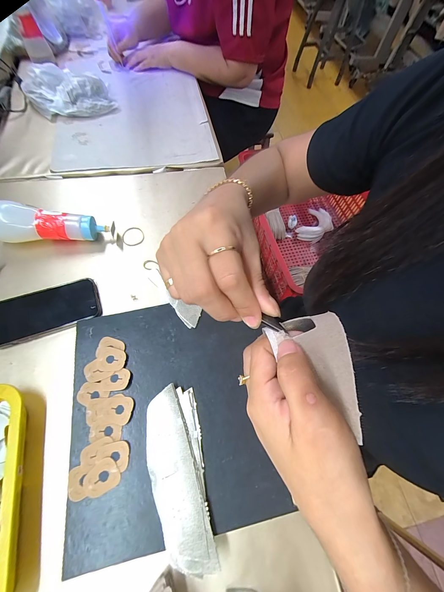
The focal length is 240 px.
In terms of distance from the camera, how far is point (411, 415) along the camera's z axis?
0.172 metres

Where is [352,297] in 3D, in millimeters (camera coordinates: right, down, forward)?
(116, 2, 212)

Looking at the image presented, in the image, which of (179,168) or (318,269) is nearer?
(318,269)

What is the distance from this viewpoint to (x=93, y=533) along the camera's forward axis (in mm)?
271

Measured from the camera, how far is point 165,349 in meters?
0.367

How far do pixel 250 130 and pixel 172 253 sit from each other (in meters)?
0.923

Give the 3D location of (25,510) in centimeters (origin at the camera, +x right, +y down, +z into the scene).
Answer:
(-24.3, 26.4, 29.4)

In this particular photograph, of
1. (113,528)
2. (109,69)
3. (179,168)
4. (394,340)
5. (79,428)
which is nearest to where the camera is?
(394,340)

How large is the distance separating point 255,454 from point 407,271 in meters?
0.283

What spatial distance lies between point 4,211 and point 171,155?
1.196 feet

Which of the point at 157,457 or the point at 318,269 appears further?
the point at 157,457

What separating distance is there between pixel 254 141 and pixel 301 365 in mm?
1047

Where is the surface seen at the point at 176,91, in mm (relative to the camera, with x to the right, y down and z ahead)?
(-134, -609, 709)

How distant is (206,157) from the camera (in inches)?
22.90

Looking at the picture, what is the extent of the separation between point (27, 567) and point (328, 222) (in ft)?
3.608

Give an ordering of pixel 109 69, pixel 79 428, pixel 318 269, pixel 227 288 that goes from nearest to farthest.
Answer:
pixel 227 288, pixel 318 269, pixel 79 428, pixel 109 69

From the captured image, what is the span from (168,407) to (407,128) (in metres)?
0.380

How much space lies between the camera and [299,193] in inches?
13.28

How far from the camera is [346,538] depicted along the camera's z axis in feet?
0.395

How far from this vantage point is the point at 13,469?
285 millimetres

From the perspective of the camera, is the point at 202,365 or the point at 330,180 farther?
the point at 202,365

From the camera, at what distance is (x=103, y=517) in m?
0.278

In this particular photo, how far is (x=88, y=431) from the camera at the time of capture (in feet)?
1.018
